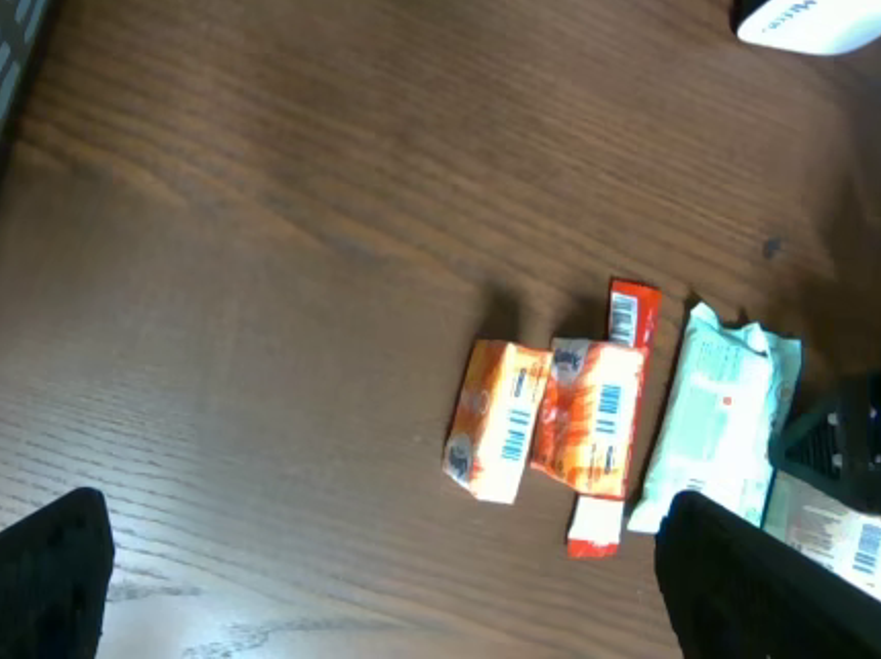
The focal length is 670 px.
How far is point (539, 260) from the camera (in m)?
0.376
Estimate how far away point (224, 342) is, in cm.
33.7
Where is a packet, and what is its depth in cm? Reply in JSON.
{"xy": [505, 383], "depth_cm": 31.3}
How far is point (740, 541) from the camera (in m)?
0.076
